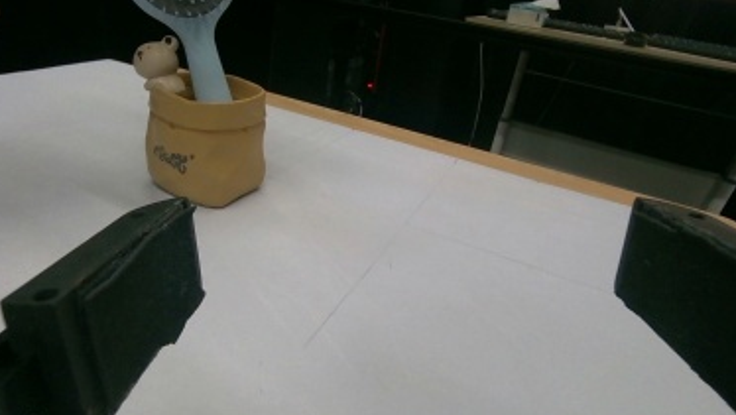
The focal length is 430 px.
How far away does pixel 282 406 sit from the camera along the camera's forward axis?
176mm

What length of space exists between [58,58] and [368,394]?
4.569ft

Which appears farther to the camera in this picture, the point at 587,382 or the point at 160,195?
the point at 160,195

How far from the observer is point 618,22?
55.44 inches

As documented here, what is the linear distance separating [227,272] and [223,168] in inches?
3.07

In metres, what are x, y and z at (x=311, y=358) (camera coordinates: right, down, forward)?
(-0.026, 0.070, 0.198)

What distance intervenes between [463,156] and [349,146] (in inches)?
5.47

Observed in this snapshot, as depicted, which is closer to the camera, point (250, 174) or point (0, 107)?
point (250, 174)

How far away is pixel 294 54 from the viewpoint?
59.05 inches

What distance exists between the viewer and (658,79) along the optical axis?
4.568ft

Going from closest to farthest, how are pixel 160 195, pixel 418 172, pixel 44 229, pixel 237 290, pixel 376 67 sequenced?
1. pixel 237 290
2. pixel 44 229
3. pixel 160 195
4. pixel 418 172
5. pixel 376 67

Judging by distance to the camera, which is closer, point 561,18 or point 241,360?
point 241,360

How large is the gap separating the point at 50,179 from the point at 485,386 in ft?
1.052

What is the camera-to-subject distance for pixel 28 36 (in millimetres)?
1097

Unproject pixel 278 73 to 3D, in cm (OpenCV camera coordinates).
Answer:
(-31.1, -46.7, 148.4)

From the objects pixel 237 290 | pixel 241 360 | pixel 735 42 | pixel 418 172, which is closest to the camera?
pixel 241 360

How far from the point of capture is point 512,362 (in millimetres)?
209

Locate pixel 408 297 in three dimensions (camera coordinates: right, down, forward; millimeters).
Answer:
(23, 51, 242)

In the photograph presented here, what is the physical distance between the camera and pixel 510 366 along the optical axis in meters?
0.207

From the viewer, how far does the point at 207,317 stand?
21.3cm

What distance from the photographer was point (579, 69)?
150.5cm

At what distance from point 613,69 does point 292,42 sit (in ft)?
3.649

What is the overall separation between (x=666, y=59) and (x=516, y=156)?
79.3 centimetres
